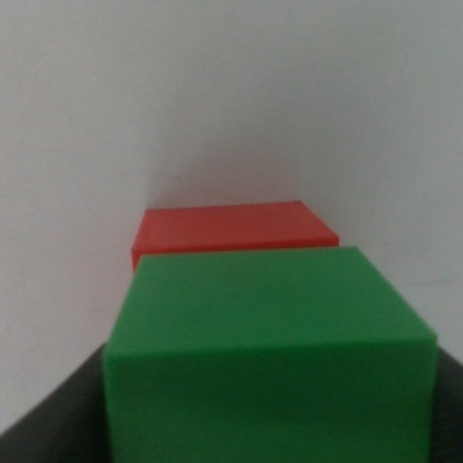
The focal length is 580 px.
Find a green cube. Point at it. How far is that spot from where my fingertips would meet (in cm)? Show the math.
Where the fingertips would meet: pixel (268, 383), depth ≈ 11.9 cm
Green cube: pixel (270, 347), depth ≈ 9.7 cm
Ahead = object depth − fingertip depth = 9.7 − 11.9 = -2.2 cm
Right of the fingertips ≈ 0.0 cm
Down from the fingertips ≈ -1.2 cm
Total distance = √(ahead² + right² + down²) = √((-2.2)² + 0.0² + (-1.2)²) = 2.5 cm
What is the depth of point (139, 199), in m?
0.185
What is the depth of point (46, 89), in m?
0.175
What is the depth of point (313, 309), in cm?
11.6
